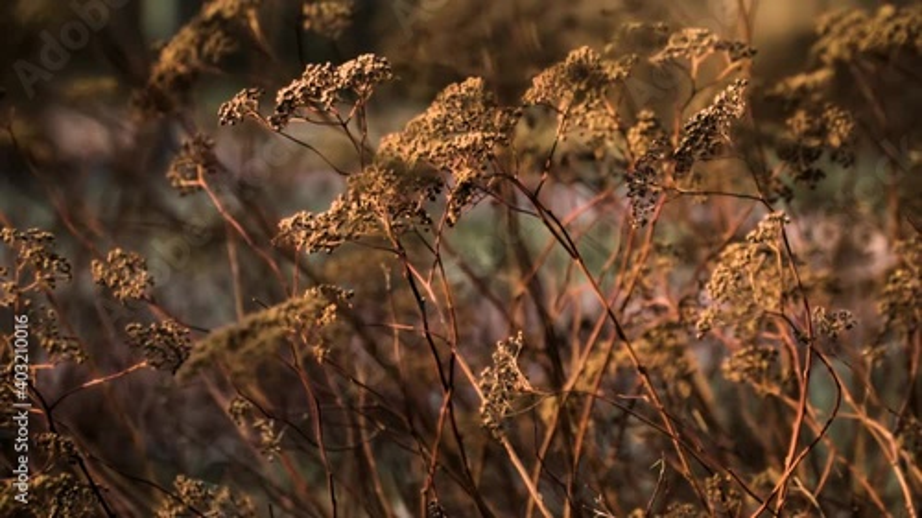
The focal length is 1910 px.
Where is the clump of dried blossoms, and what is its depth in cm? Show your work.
Location: (271, 330)
Edges: (181, 371), (351, 295)
Size in the image = sqrt((351 - 181)**2 + (371 - 295)**2) = 186 px
Physical size ~ 7.5 cm
Distance = focal length * physical size / size in the image = 1910 * 7.5 / 186 = 77.0 cm
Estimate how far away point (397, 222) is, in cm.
78.1
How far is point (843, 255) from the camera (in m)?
1.074
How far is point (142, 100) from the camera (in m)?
0.972
